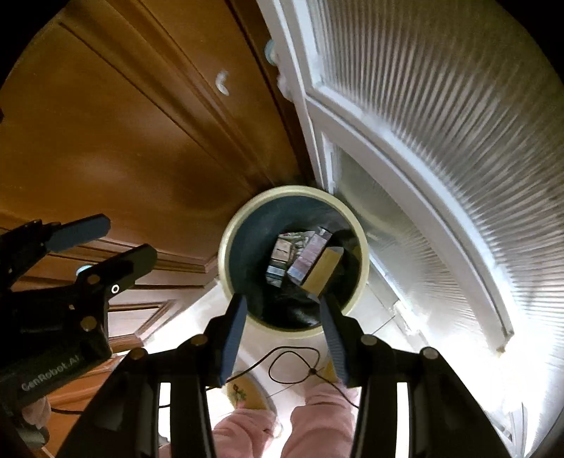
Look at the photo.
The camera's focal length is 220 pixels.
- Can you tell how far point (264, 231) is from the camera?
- 15.6 inches
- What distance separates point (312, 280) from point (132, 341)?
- 20.4 inches
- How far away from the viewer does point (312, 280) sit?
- 15.8 inches
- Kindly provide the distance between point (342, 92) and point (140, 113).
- 5.9 inches
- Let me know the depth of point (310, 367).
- 18.3 inches
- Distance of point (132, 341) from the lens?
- 17.7 inches
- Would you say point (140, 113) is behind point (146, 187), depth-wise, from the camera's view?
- nope
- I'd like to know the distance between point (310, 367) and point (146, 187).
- 19.7 inches
